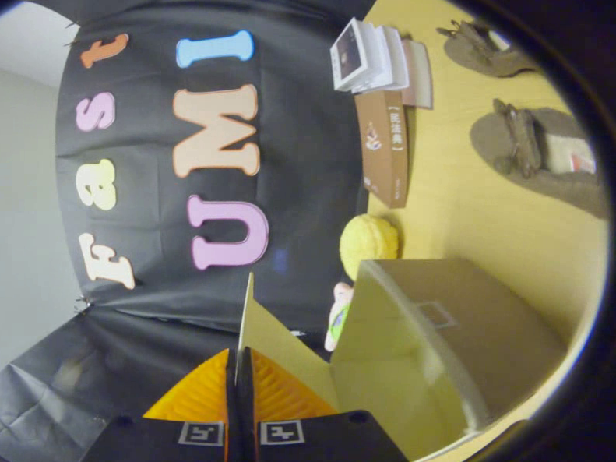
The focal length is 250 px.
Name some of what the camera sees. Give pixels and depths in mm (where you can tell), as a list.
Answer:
- brown book [385, 149]: 493 mm
- black cloth wall [298, 156]: 852 mm
- light wooden counter [485, 218]
- opened beige storage box [438, 343]
- yellow plush ball [368, 244]: 522 mm

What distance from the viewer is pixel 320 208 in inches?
36.43

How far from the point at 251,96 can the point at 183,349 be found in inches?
42.39

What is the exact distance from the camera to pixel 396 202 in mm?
523

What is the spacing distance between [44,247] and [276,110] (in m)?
1.363

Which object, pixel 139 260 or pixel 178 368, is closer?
pixel 178 368

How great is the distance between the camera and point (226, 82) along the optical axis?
2.369 ft

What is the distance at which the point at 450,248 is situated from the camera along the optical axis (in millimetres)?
359

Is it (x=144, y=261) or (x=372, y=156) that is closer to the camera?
(x=372, y=156)

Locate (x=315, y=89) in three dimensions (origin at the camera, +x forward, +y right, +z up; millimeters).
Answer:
(761, 64, 557)

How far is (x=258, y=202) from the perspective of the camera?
89.4cm

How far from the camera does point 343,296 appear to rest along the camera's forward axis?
0.623m

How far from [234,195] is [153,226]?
1.205 feet

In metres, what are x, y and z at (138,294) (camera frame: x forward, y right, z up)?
(0.954, -0.772, -0.332)

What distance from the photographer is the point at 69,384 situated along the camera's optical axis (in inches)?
17.62

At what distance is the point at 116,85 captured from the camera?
2.119 ft

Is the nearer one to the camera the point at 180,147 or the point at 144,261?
the point at 180,147

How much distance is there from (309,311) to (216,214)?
0.615 meters
